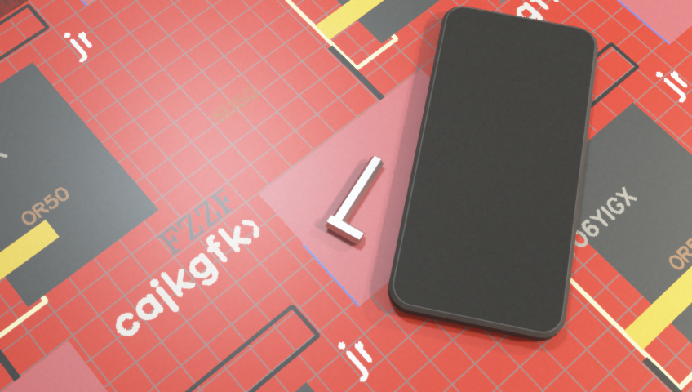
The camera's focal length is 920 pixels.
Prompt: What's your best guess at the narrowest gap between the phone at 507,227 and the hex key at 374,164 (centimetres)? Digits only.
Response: 1.2

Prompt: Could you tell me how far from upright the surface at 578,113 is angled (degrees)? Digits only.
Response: 90

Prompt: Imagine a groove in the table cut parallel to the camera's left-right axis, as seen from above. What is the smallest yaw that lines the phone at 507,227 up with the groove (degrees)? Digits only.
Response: 78

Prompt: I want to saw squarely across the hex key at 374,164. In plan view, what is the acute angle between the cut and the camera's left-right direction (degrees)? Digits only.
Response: 29

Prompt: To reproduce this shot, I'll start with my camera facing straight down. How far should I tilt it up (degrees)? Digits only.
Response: 24

